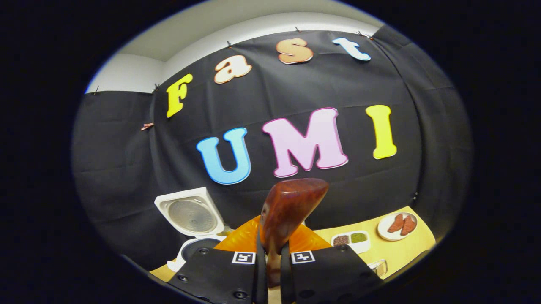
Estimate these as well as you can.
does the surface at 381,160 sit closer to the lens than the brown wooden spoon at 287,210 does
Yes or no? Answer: no
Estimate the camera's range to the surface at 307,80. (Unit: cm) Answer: about 58.0 centimetres
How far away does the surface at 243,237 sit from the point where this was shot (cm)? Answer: about 8.9 centimetres
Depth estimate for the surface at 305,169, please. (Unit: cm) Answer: about 62.8 centimetres
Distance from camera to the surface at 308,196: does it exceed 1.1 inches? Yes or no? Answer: yes
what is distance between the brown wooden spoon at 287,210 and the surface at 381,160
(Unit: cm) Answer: about 73.6 centimetres
